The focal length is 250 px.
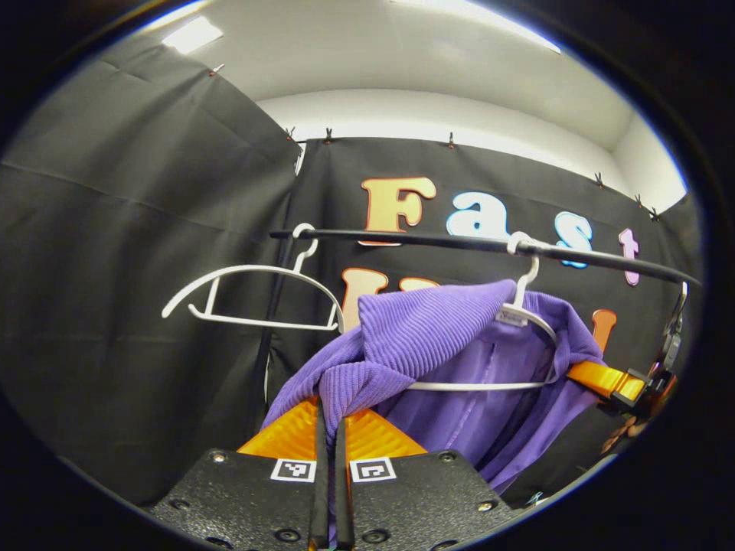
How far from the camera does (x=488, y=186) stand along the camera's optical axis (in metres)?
0.77

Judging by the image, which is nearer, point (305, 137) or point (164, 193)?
point (164, 193)

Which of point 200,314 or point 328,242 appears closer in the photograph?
point 200,314

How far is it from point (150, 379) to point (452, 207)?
1.09m

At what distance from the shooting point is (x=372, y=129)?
0.99 metres

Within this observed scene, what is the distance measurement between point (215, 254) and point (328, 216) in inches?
18.57

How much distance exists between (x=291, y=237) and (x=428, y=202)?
597mm

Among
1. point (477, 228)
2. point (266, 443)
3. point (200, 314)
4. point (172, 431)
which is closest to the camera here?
point (266, 443)

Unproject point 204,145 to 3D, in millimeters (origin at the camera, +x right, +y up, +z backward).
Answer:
(-464, 447, -505)

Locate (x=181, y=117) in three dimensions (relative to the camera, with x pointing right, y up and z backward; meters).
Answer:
(-0.491, 0.515, -0.385)

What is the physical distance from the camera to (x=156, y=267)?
1.397 feet

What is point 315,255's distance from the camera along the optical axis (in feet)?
2.97

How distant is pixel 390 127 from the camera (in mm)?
971

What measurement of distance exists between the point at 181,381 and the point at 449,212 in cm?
103.0

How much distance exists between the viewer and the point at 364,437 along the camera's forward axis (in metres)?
0.08

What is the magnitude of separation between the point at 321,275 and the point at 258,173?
50.3 cm

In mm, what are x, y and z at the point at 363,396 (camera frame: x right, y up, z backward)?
(0, -70, -111)

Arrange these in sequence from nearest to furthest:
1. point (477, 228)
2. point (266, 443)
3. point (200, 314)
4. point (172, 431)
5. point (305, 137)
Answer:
1. point (266, 443)
2. point (200, 314)
3. point (172, 431)
4. point (477, 228)
5. point (305, 137)

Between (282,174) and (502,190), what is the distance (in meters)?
0.88

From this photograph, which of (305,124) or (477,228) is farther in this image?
(305,124)

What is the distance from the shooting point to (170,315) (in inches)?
18.15

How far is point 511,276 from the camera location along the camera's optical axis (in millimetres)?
691

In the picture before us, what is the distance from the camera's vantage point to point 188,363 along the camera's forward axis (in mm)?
500
